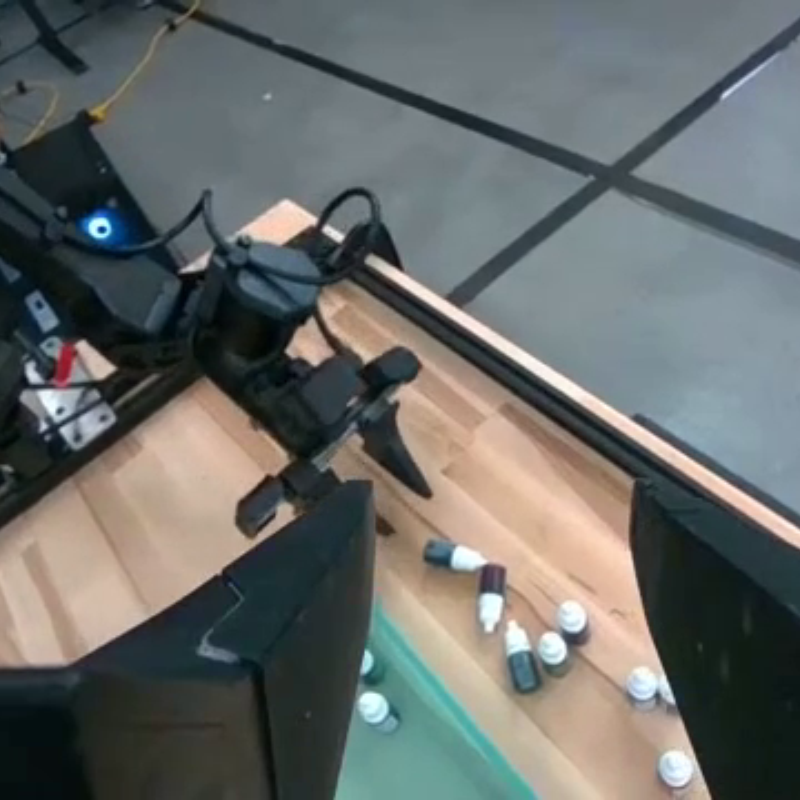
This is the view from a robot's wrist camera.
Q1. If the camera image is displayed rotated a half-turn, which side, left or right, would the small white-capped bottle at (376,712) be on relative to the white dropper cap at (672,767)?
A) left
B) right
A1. B

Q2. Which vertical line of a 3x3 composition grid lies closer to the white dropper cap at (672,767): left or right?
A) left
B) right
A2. B

